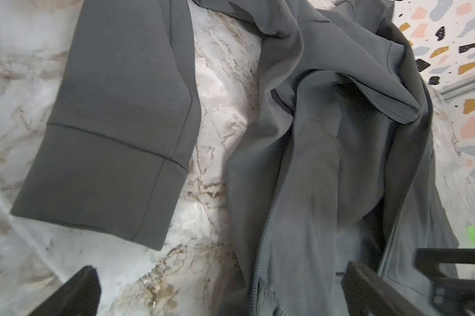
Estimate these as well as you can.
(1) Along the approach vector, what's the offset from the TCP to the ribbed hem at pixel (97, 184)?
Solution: 64mm
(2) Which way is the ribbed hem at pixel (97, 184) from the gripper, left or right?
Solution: Left
